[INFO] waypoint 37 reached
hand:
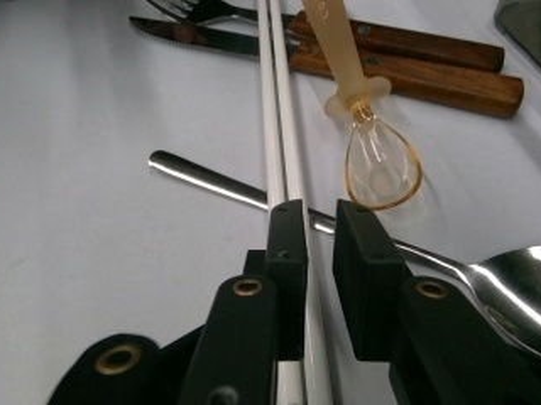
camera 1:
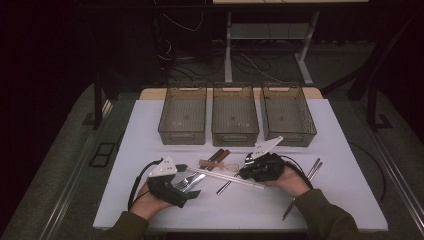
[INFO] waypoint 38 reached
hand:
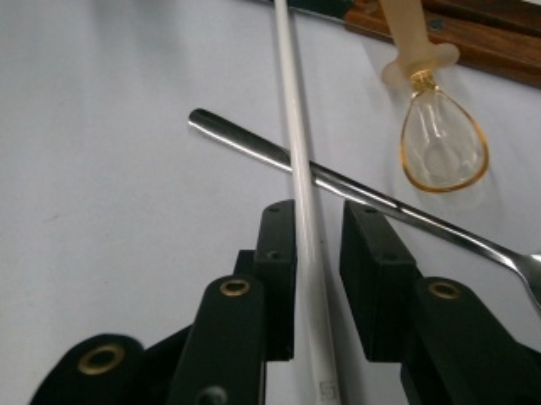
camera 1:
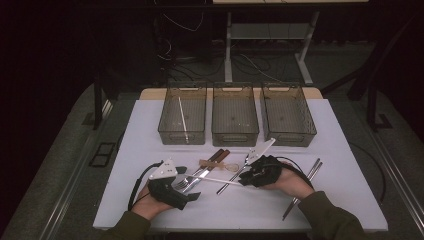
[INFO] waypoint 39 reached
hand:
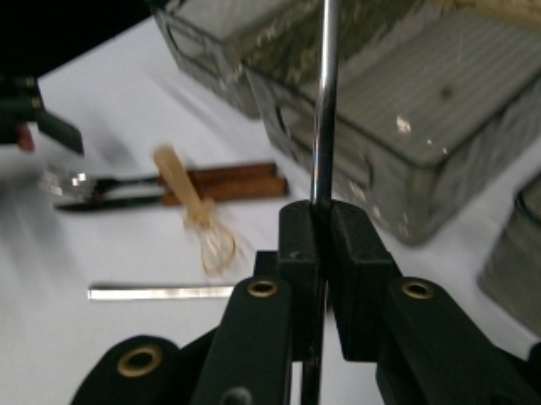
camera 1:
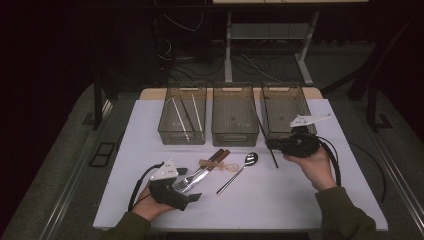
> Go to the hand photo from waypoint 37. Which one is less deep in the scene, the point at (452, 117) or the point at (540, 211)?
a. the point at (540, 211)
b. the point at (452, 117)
a
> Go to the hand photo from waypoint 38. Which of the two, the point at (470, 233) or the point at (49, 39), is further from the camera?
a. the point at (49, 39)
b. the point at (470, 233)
a
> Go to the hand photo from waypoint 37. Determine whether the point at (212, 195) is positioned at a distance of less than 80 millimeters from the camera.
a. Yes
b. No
b
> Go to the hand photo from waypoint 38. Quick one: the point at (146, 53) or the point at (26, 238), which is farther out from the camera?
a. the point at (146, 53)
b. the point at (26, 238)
a
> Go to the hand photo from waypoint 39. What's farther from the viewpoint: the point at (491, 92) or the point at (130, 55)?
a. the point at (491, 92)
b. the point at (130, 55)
b
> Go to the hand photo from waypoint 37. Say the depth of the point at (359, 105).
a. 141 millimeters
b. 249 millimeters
a
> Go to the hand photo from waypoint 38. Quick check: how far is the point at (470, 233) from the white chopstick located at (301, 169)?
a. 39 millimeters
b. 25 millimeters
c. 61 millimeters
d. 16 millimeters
c
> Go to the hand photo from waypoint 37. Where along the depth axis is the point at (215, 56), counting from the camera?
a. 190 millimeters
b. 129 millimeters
a
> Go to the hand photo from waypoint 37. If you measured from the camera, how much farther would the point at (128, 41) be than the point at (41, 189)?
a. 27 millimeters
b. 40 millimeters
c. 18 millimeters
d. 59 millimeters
b
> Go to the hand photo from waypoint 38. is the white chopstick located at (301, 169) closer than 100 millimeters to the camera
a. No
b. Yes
a
